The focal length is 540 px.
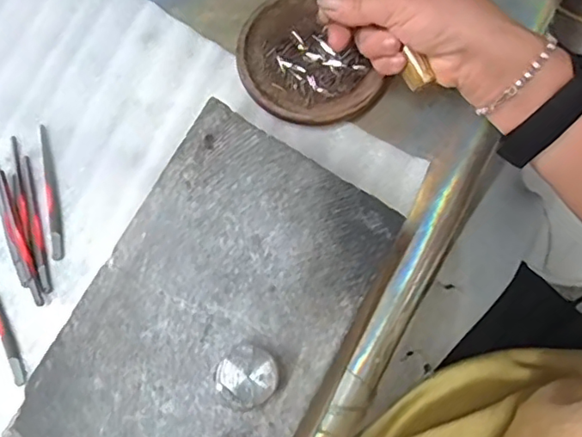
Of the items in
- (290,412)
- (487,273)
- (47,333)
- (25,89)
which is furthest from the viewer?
(487,273)

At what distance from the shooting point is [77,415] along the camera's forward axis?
1.014 ft

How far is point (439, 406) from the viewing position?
43.7cm

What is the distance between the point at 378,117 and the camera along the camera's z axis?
42.8 cm

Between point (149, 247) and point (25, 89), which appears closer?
point (149, 247)

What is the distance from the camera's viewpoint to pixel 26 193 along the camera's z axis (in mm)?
393

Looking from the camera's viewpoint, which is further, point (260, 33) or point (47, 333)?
point (260, 33)

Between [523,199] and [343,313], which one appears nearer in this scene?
[343,313]

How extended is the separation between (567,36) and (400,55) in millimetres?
920

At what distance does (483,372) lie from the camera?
45.3 cm

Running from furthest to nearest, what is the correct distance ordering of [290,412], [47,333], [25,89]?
[25,89] → [47,333] → [290,412]

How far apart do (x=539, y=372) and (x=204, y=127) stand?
324 millimetres

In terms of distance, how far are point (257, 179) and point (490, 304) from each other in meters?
0.256

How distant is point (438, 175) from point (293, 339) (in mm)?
180

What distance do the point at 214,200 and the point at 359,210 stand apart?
9.4cm

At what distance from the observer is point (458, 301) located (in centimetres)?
46.2

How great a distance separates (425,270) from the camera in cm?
41.3

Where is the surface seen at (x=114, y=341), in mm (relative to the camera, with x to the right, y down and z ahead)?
(-106, 73, 320)

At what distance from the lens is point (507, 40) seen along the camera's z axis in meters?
0.345

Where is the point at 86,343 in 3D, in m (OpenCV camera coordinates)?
(-0.122, 0.075, 0.319)

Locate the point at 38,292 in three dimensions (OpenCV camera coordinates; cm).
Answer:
(-17.7, 5.2, 37.4)

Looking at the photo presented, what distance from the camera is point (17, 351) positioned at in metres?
0.367

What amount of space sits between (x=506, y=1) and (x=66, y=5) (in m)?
0.362
